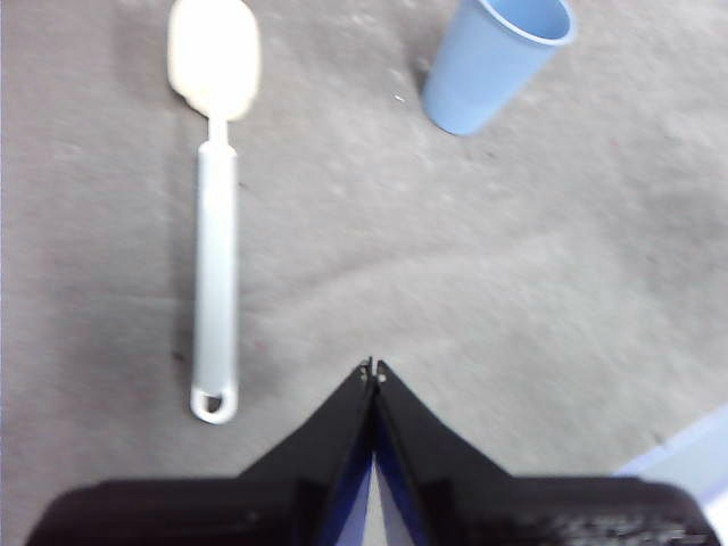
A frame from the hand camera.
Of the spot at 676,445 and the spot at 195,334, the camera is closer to the spot at 195,334.
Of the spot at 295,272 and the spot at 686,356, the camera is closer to the spot at 295,272.
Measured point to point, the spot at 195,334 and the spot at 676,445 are 33.1 centimetres apart.
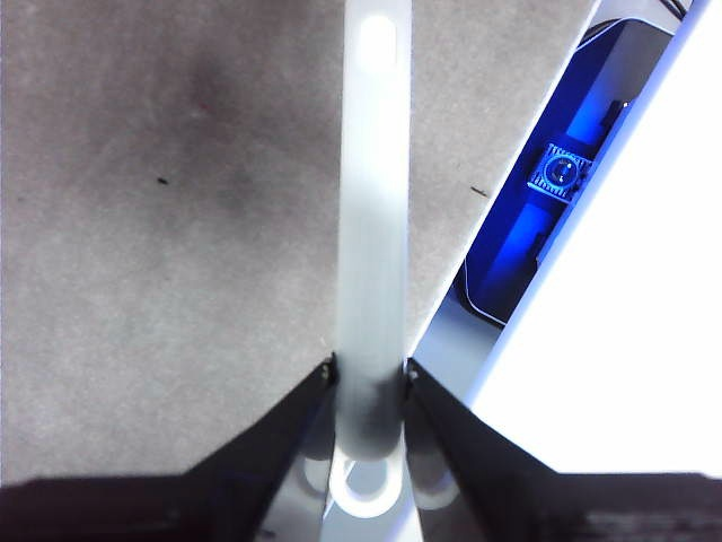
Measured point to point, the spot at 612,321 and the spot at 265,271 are 17.3 centimetres apart.
